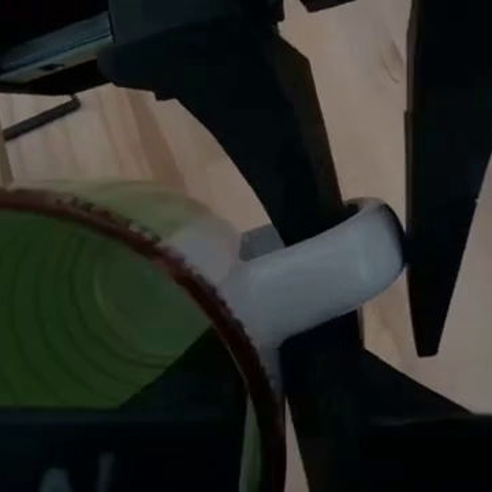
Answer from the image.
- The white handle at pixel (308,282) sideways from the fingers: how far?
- 0.5cm right.
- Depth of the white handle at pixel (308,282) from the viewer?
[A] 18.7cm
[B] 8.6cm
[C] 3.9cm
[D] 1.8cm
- B
